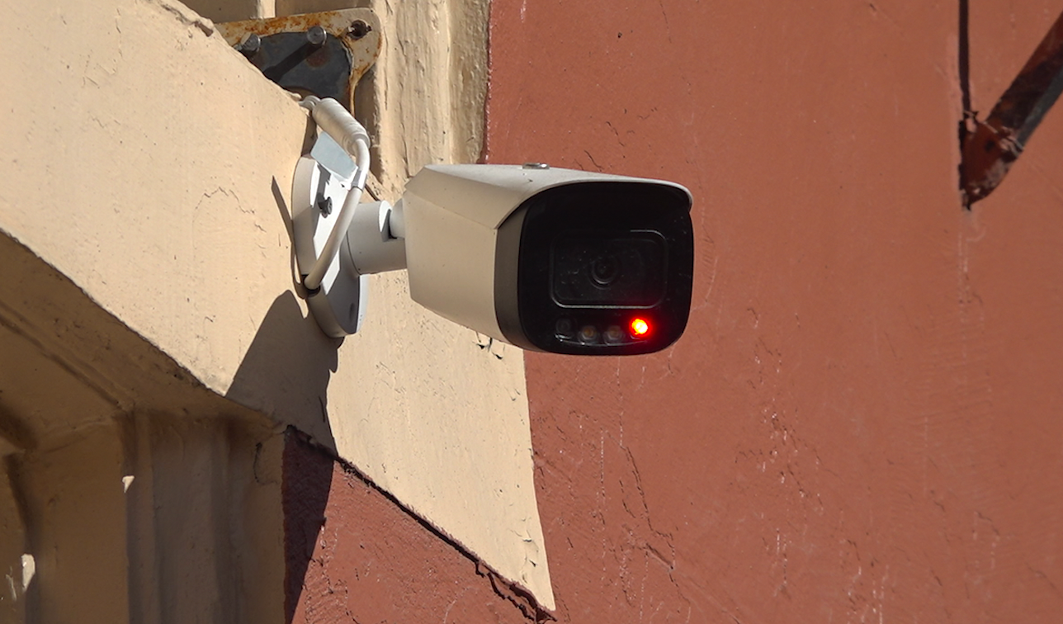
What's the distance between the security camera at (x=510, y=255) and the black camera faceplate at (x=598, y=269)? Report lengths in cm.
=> Straight-line distance, the security camera at (x=510, y=255) to the black camera faceplate at (x=598, y=269): 4.1cm.
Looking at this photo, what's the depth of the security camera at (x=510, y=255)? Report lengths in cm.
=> The photo places the security camera at (x=510, y=255) at a depth of 86.9cm.
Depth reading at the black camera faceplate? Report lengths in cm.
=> The camera sees the black camera faceplate at a depth of 88.2cm.
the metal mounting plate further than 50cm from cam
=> yes
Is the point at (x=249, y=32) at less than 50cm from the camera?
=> no
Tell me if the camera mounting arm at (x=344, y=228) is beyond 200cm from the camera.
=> no
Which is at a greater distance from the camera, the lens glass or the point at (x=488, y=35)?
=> For the lens glass versus the point at (x=488, y=35), the deeper object is the point at (x=488, y=35).
